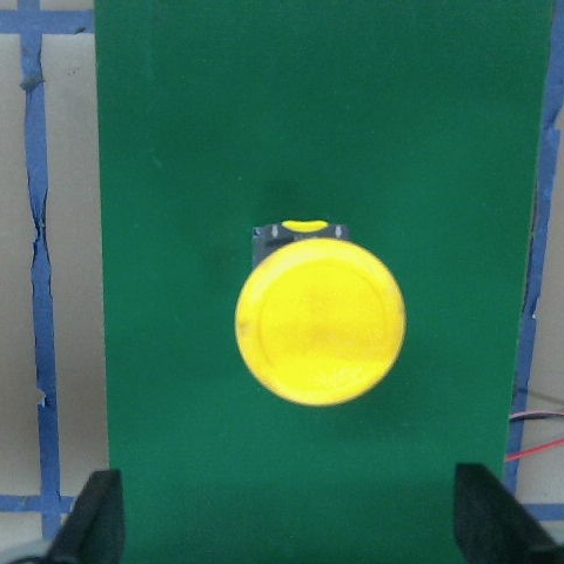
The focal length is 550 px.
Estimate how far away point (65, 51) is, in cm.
24.9
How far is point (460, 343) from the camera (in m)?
0.20
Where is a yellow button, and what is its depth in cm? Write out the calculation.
Position in the image: (319, 322)
Opposite edges: (235, 321), (404, 321)
Size in pixels = 404 − 235 = 169 px
Physical size ≈ 4.7 cm
Depth = focal length × physical size ÷ size in pixels = 550 × 4.7 ÷ 169 = 15.3 cm
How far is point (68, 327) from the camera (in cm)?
27.2
